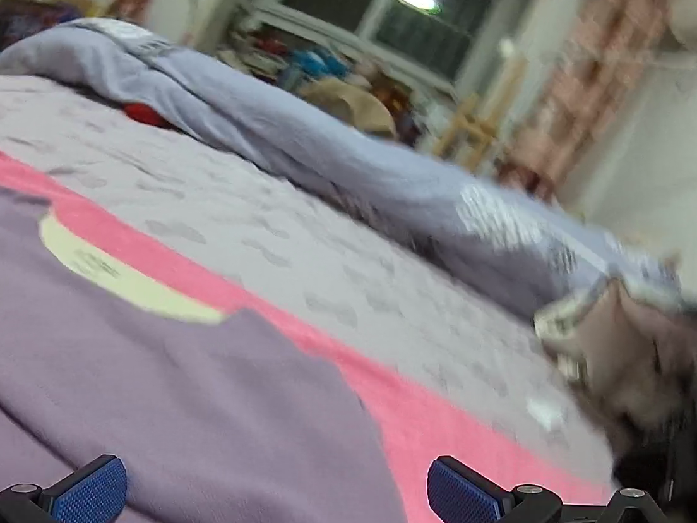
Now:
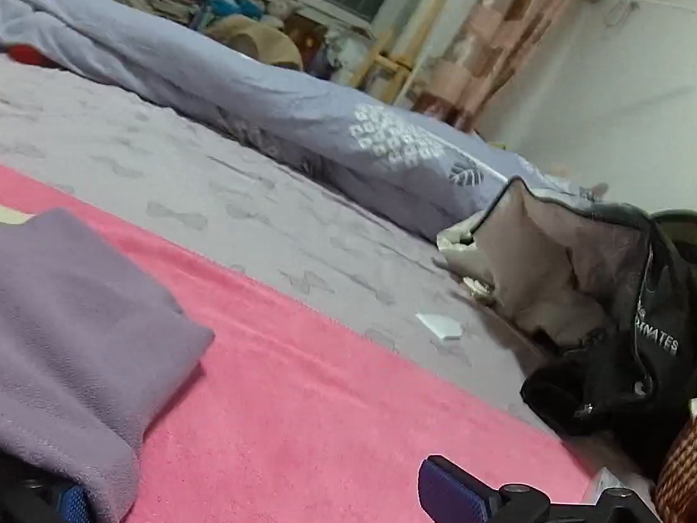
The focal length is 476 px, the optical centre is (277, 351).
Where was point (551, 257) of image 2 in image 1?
[639, 345]
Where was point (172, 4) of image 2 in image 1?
[261, 59]
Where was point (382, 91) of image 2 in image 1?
[466, 157]
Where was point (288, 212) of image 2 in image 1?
[412, 300]
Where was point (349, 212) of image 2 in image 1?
[456, 295]
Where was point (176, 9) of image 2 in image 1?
[266, 65]
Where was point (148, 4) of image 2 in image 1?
[238, 57]
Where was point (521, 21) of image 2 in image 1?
[598, 86]
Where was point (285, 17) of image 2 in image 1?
[371, 77]
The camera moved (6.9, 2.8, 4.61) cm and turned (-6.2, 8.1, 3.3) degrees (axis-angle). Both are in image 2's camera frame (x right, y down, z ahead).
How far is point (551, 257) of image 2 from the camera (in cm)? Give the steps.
Match in image 1: (639, 345)
Lens distortion: too large to triangulate
Depth ≈ 56.7 cm
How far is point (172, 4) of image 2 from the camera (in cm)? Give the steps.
Match in image 1: (261, 59)
Lens distortion: too large to triangulate
Depth ≈ 212.9 cm
